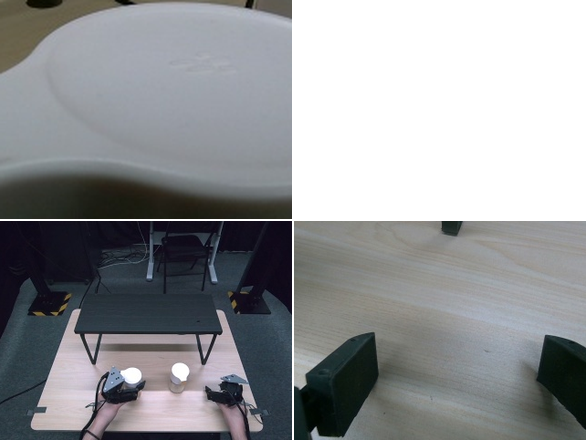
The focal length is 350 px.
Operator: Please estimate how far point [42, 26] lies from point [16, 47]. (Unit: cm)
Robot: 5.2 cm.
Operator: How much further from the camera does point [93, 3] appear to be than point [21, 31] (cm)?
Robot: 7.5 cm.
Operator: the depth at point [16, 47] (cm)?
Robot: 34.1 cm.
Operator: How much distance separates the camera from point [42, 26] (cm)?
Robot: 38.1 cm.
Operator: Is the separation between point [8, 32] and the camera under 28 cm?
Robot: No.
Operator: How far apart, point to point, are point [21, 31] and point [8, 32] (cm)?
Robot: 1.3 cm.
